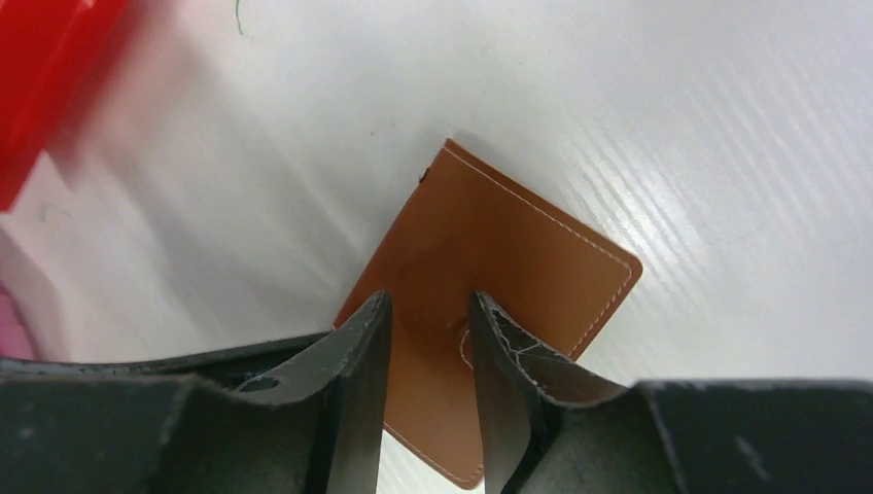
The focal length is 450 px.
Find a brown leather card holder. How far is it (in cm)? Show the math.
Position in the image: (477, 237)
Edges: (394, 436), (547, 202)
Size in pixels = sqrt((547 - 394)^2 + (436 - 202)^2) = 280 px
Actual size ≈ 10.5 cm
Distance from the camera = focal length * actual size / size in pixels = 450 * 10.5 / 280 = 16.9 cm
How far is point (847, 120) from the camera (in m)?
0.135
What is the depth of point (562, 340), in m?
0.157
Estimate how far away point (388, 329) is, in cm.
14.5
